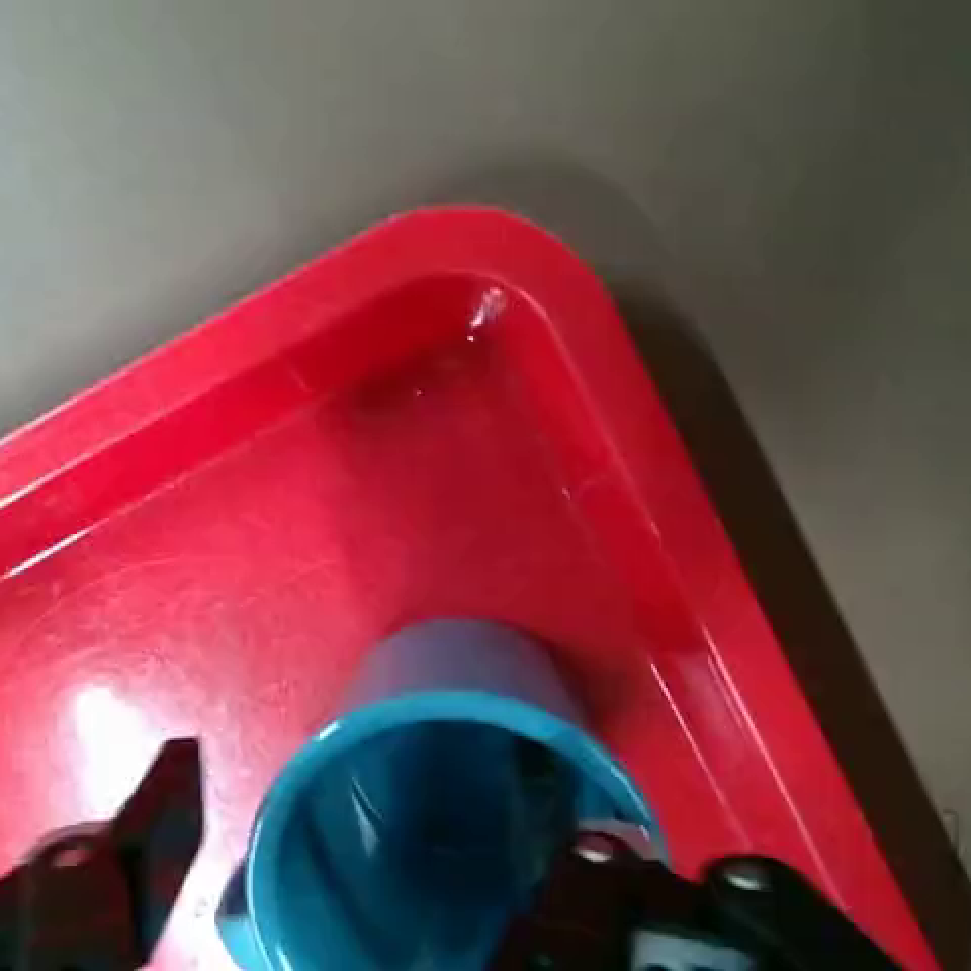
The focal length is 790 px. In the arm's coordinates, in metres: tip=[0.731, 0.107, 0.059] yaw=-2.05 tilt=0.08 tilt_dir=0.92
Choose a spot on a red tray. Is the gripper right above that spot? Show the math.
Red tray: at (419, 241)
Spot straight below the gripper: (387, 676)
Error right in the picture ≈ 0.011 m
Error up in the picture ≈ 0.104 m
Picture right, in the arm's axes = (cos(yaw), sin(yaw)) = (cos(-2.05), sin(-2.05)) = (-0.461, -0.887)
Picture up, in the arm's axes = (-sin(yaw), cos(yaw)) = (0.887, -0.461)
Move = error right × picture right + error up × picture up = 0.011 × (-0.461, -0.887) + 0.104 × (0.887, -0.461) = (0.087, -0.058) m
New position = tip + move = (0.731, 0.107) + (0.087, -0.058) = (0.818, 0.049) m
Distance to move = √(0.087² + (-0.058)²) = 0.105 m
Lined up (within 0.02 m)? 0.105 ≥ 0.02, so no
